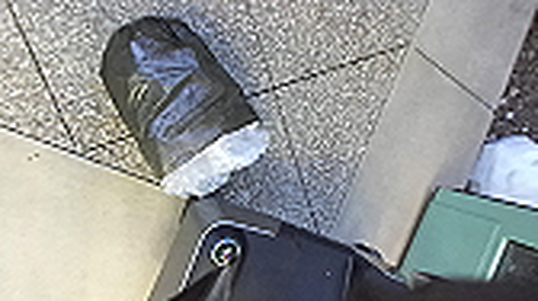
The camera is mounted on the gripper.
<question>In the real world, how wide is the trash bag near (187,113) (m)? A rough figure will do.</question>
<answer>0.24 meters</answer>
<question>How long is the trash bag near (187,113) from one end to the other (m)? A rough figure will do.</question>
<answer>0.42 meters</answer>
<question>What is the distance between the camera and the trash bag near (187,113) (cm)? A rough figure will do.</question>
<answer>60 centimeters</answer>
